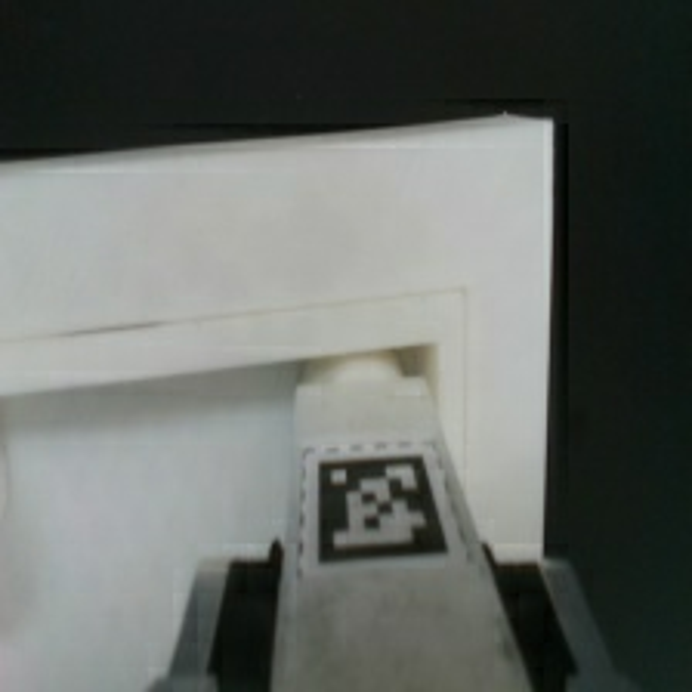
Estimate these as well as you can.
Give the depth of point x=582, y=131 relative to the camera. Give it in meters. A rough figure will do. 0.14 meters.
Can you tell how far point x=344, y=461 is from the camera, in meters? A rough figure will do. 0.08 meters.
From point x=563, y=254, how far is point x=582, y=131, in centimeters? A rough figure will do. 2 centimeters.
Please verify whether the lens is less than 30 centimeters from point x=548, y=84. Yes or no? Yes.
